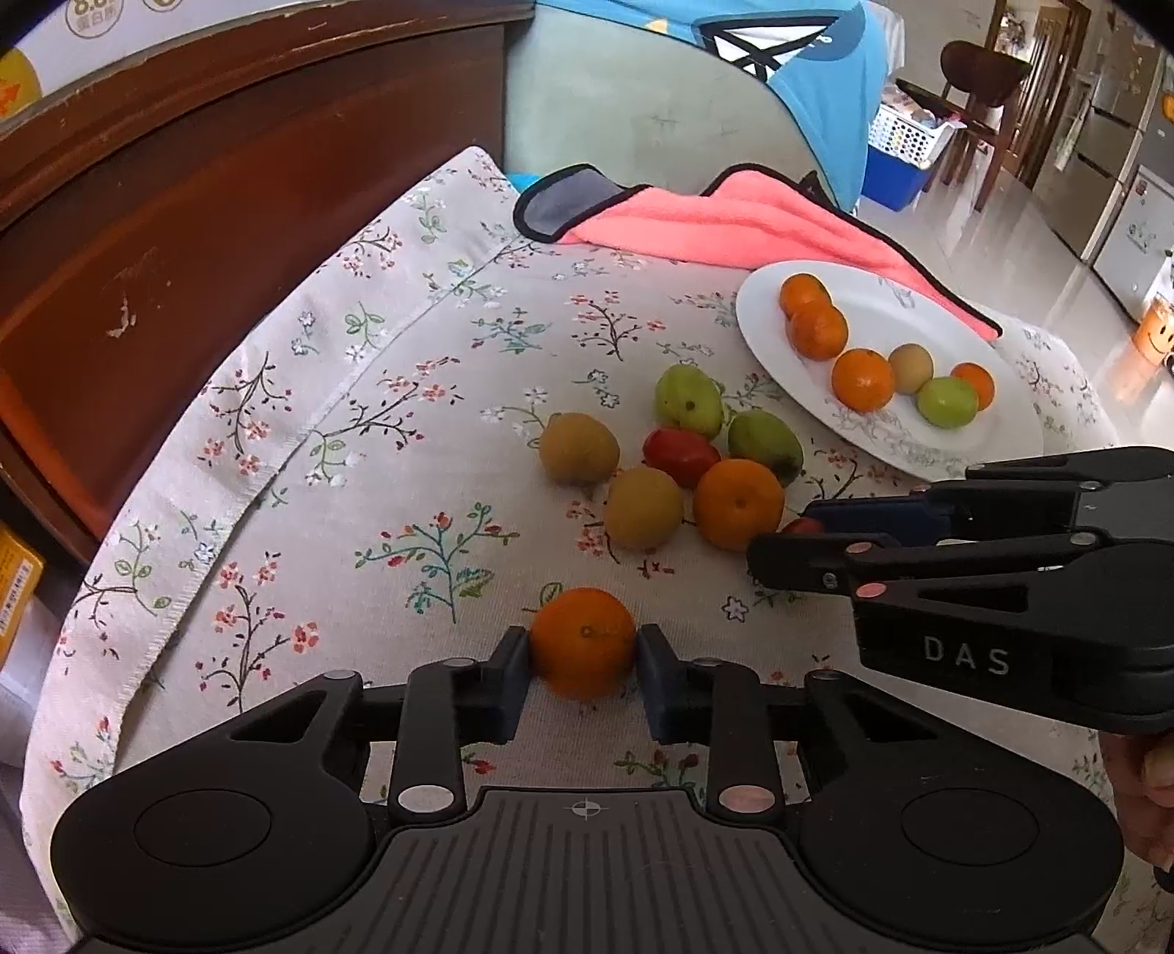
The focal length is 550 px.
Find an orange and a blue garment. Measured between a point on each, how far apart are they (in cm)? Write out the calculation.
Orange: at (582, 641), depth ~ 13.9 cm
Blue garment: at (822, 108), depth ~ 32.0 cm
Difference across the image ~ 39.8 cm
Depth difference = 32.0 - 13.9 = 18.1 cm
Distance = sqrt(difference across the image**2 + depth difference**2) = sqrt(39.8**2 + 18.1**2) = 43.7 cm
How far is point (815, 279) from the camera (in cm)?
27.9
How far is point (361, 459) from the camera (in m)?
0.215
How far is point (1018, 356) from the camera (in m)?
0.335
